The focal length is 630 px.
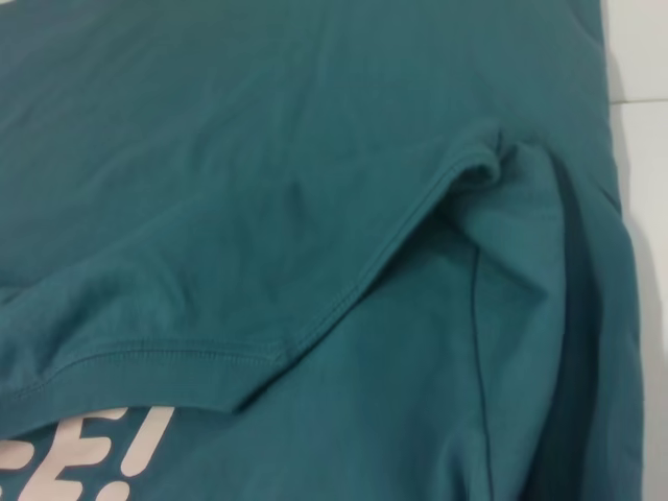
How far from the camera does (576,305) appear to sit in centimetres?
24.0

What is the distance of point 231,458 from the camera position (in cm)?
24.6

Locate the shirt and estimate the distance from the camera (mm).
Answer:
(262, 188), 331 mm

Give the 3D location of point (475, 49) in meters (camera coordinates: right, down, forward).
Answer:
(0.073, -0.111, 0.346)

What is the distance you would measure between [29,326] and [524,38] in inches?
11.73

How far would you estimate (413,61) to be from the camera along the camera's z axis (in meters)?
0.356

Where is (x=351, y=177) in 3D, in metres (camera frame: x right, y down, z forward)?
(0.005, -0.038, 0.316)

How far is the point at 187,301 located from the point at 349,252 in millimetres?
82

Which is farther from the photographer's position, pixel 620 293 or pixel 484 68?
pixel 484 68

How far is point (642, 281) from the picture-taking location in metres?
0.244

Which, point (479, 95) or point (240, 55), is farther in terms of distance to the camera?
point (240, 55)

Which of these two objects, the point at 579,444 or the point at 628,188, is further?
the point at 628,188

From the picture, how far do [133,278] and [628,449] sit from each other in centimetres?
23.5

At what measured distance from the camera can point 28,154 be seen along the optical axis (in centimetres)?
41.6

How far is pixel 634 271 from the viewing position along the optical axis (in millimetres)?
243

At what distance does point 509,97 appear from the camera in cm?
31.8

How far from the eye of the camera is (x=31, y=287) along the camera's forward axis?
0.341 m

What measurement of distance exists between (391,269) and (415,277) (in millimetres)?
11
